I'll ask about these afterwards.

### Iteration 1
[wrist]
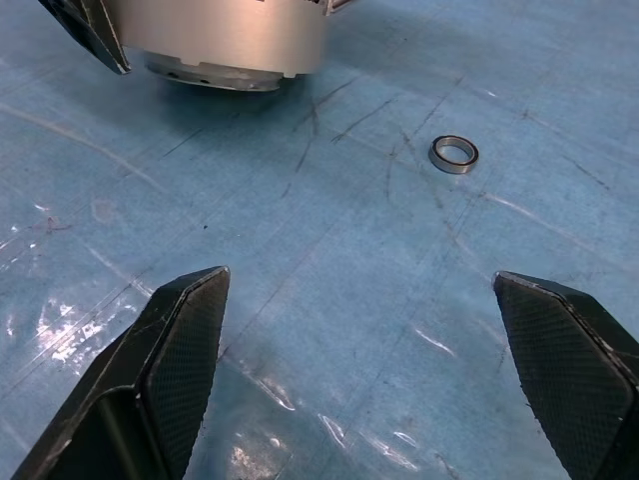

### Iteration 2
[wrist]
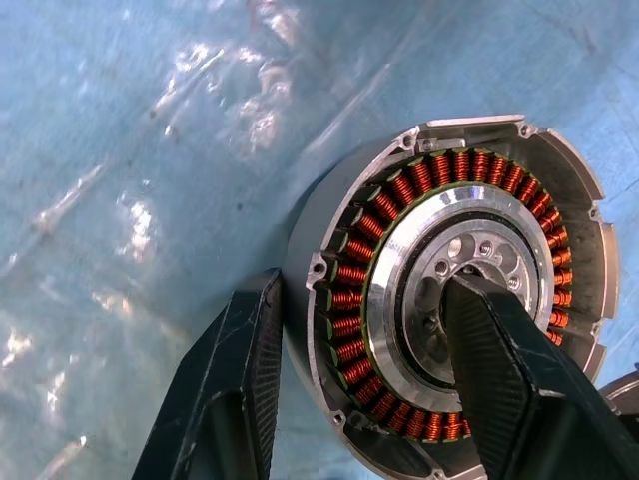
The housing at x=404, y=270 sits 10 centimeters from the camera.
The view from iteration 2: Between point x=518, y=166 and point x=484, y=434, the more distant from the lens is point x=518, y=166.
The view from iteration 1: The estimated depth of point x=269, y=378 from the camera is 11 centimeters.
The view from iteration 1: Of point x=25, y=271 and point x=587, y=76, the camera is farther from point x=587, y=76.
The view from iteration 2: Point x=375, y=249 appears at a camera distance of 10 centimeters.
